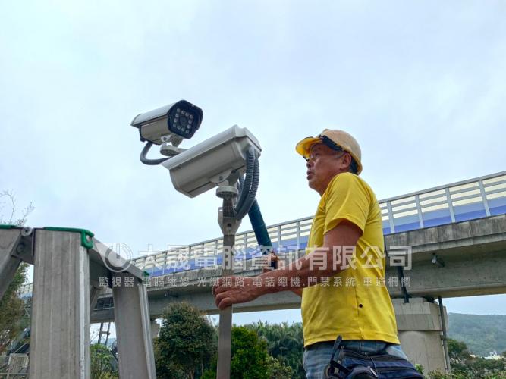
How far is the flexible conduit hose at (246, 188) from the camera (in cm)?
197.8
